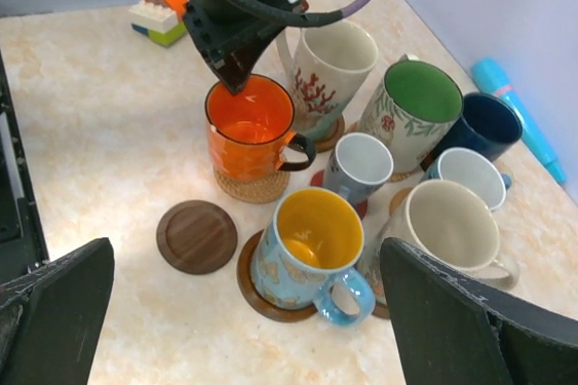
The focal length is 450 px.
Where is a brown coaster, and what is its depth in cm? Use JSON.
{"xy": [196, 232], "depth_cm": 49.8}
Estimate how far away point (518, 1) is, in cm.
68.8
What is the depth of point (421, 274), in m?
0.113
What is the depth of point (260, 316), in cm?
46.9
